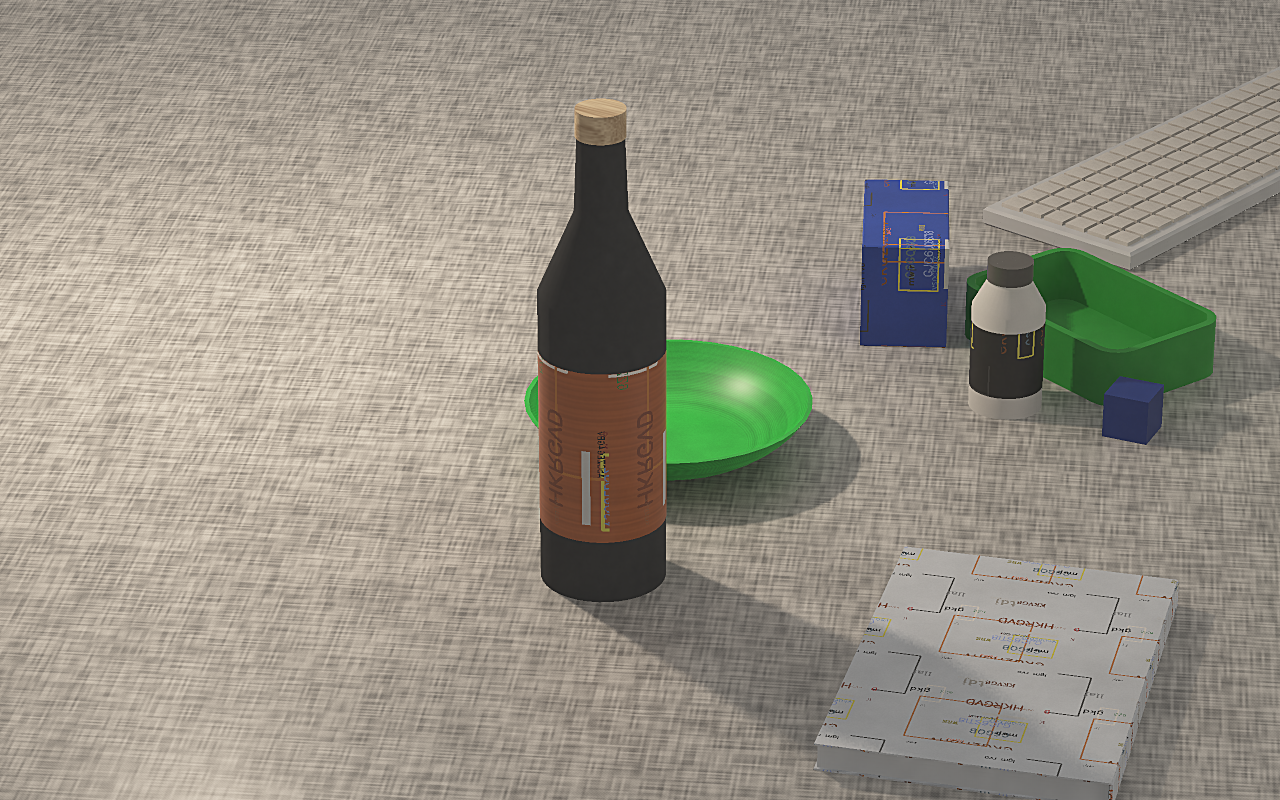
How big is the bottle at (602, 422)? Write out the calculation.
True size ≈ 30.7 cm
Edges: (599, 99), (605, 601)
Apparent size = √((605 − 599)² + (601 − 99)²) = 502 px
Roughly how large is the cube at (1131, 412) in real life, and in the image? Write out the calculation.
True size ≈ 4.0 cm
Edges: (1127, 440), (1138, 380)
Apparent size = √((1138 − 1127)² + (440 − 380)²) = 61 px
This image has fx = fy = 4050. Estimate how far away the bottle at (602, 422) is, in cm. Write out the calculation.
Depth = focal length × true size / apparent size = 4050 × 30.7 / 502 = 247.7 cm
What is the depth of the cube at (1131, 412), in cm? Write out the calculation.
Depth = focal length × true size / apparent size = 4050 × 4.0 / 61 = 265.6 cm
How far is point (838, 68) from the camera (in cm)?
322.2
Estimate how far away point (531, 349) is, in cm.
274.2
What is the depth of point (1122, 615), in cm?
236.6
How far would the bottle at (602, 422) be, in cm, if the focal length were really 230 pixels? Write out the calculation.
Depth = focal length × true size / apparent size = 230 × 30.7 / 502 = 14.1 cm
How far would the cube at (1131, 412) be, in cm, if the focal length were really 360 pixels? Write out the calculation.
Depth = focal length × true size / apparent size = 360 × 4.0 / 61 = 23.6 cm
